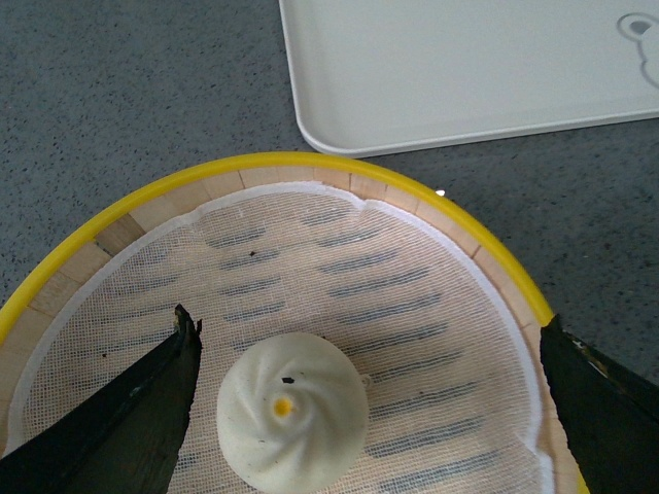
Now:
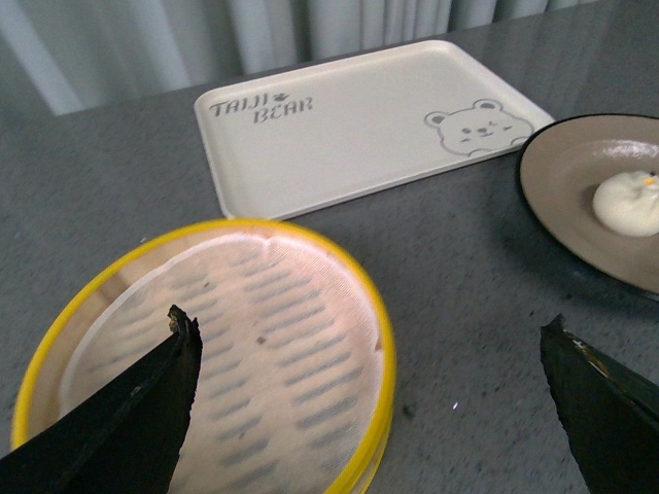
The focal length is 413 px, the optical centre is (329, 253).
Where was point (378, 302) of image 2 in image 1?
hidden
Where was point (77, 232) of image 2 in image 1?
[91, 119]
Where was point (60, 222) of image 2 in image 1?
[71, 101]
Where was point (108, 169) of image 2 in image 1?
[145, 31]
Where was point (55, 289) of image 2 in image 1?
[51, 202]
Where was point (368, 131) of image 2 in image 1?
[523, 30]
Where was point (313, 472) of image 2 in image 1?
out of view
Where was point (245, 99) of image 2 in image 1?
out of view
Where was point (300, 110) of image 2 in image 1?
out of view
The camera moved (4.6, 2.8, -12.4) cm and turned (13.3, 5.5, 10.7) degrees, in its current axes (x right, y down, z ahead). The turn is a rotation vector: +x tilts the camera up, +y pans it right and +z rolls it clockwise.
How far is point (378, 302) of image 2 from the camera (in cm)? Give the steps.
In image 1: hidden, so can't triangulate
Estimated depth ~ 25.6 cm
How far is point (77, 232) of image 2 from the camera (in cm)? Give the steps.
In image 1: (91, 119)
Lens distortion: small
Corrected for the turn = (91, 119) rotated by (-13.3, -5.5, -10.7) degrees = (32, 264)
Shift in x = 32 - 77 = -45 px
Pixels from centre = 32 - 329 = -297 px
Depth = (focal length * move right - pixels from centre * move ahead) / shift = (413 * 4.6 - (-297) * (-12.4)) / (-45) = (1899.8 - 3682.8) / (-45) = -1783 / (-45) = 39.6 cm
